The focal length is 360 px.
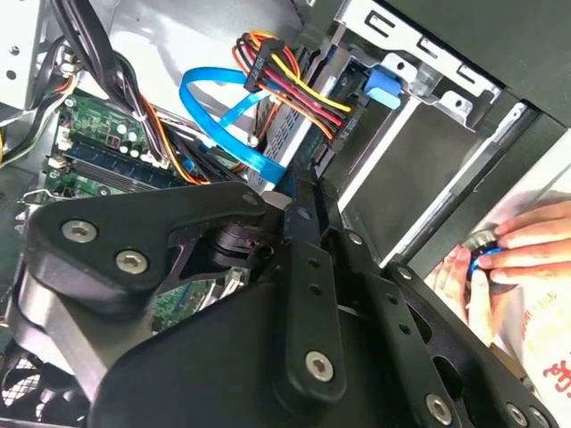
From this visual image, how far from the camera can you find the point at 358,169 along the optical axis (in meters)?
0.19

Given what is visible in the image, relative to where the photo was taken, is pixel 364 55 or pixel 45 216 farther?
pixel 364 55

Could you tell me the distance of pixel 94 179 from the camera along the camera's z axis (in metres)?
0.32

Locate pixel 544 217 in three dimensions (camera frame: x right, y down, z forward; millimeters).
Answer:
(292, 5, 391)

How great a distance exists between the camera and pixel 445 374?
96 millimetres

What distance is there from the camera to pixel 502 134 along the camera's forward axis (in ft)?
0.54

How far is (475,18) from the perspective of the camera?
133 mm

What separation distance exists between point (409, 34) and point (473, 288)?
0.34 metres

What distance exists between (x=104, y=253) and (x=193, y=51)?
263 mm

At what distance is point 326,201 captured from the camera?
0.14m

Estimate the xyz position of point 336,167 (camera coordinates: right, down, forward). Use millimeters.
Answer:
(28, -24, 185)

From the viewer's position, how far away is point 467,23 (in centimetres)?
13.4

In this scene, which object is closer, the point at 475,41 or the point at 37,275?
the point at 37,275

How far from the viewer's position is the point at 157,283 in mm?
68

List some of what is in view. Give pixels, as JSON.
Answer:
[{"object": "multicoloured power wires", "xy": [294, 85]}, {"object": "flat blue cable", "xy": [212, 127]}]

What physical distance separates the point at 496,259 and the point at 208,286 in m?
0.31

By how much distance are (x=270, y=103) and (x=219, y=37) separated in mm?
85

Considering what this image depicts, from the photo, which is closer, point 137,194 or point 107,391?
point 107,391
